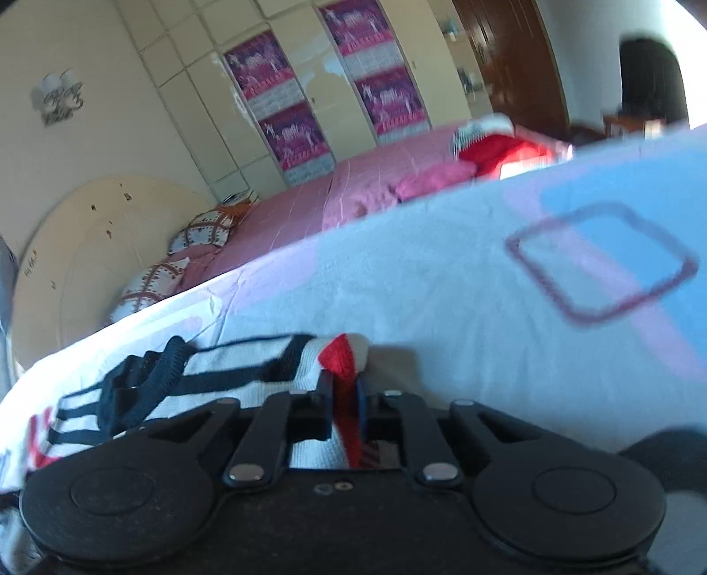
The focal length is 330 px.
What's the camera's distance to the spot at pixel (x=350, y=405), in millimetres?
125
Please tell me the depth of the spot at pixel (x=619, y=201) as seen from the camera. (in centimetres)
18.6
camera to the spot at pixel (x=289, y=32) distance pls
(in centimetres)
166.0
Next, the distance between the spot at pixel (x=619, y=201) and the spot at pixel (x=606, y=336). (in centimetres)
14.6
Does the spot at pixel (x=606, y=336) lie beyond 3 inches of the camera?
yes
